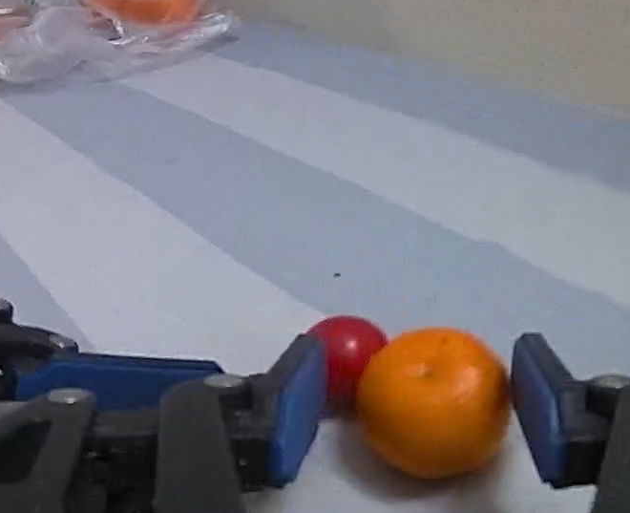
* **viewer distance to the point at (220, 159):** 31.5 cm.
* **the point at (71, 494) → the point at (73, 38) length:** 41.1 cm.
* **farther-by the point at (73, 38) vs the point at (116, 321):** 19.1 cm.
